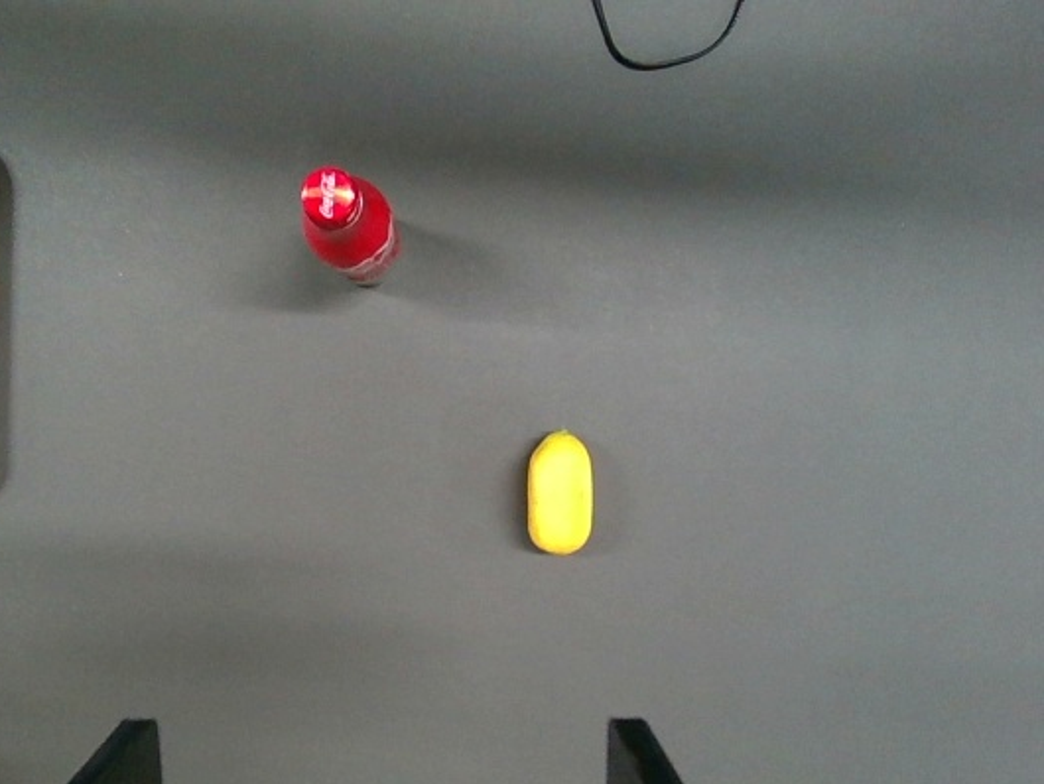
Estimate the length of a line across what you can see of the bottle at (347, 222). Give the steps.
Physical size ~ 4.7 cm
Edges: (323, 258), (373, 185)
Size in pixels = sqrt((373 - 323)**2 + (258 - 185)**2) = 88 px
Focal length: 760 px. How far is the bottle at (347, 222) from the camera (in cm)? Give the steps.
Depth = focal length * physical size / size in pixels = 760 * 4.7 / 88 = 40.6 cm
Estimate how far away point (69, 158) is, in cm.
53.6
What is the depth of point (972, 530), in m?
0.569
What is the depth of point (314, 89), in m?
0.529
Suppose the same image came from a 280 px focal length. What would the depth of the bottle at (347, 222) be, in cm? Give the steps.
Depth = focal length * physical size / size in pixels = 280 * 4.7 / 88 = 15.0 cm
